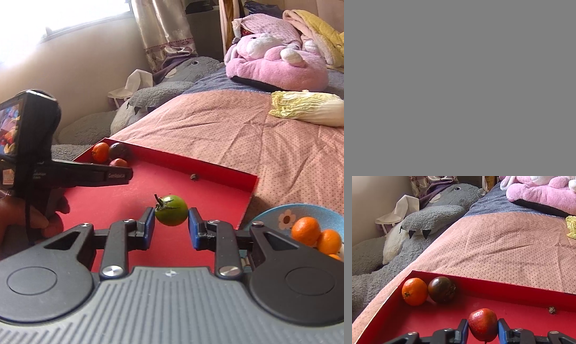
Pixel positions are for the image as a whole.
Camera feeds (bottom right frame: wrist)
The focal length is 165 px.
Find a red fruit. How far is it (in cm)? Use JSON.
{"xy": [482, 327], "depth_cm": 13.5}
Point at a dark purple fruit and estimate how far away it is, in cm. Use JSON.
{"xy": [442, 289], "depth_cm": 21.9}
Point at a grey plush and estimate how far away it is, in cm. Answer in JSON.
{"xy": [368, 270], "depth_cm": 71.4}
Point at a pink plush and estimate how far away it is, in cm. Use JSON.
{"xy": [550, 193], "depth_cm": 46.2}
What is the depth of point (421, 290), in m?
0.218
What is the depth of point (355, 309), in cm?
48.9
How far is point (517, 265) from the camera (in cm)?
30.7
